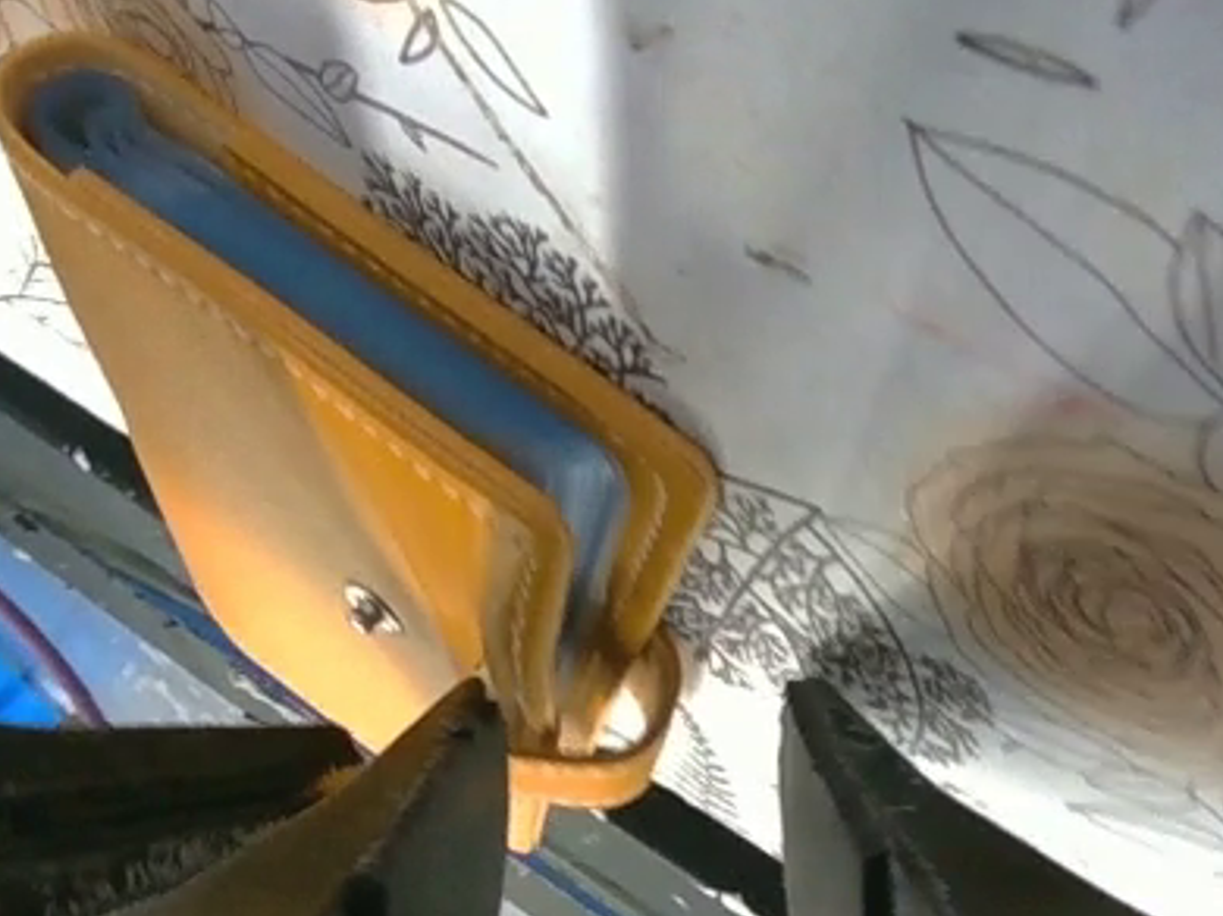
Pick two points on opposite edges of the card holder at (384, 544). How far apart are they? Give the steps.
True size ~ 8.2 cm
Opposite edges: (48, 250), (675, 695)
Size in the image = sqrt((675 - 48)**2 + (695 - 250)**2) = 769 px
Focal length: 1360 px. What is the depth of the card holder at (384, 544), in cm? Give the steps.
Distance = focal length * true size / size in the image = 1360 * 8.2 / 769 = 14.5 cm
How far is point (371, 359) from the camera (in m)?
0.122
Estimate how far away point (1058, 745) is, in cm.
12.7
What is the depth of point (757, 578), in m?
0.138
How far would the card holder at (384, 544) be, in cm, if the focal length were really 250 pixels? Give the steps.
Distance = focal length * true size / size in the image = 250 * 8.2 / 769 = 2.7 cm
